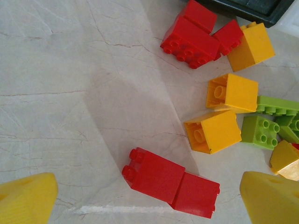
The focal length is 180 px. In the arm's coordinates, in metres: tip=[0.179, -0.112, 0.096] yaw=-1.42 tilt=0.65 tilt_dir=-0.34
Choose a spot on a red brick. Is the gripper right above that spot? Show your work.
Red brick: at (170, 183)
Spot straight below the gripper: (117, 160)
Gap right in the image ≈ 0.037 m
Gap up in the image ≈ -0.016 m
Image right, in the arm's axes = (cos(yaw), sin(yaw)) = (cos(-1.42), sin(-1.42)) = (0.150, -0.989)
Image up, in the arm's axes = (-sin(yaw), cos(yaw)) = (0.989, 0.150)
Move = gap right · image right + gap up · image up = 0.037 · (0.150, -0.989) + (-0.016) · (0.989, 0.150) = (-0.010, -0.039) m
Goal = tip + move = (0.179, -0.112) + (-0.010, -0.039) = (0.169, -0.151) m
Length of the move = √((-0.010)² + (-0.039)²) = 0.040 m
Lined up (within 0.02 m)? 0.040 ≥ 0.02, so no
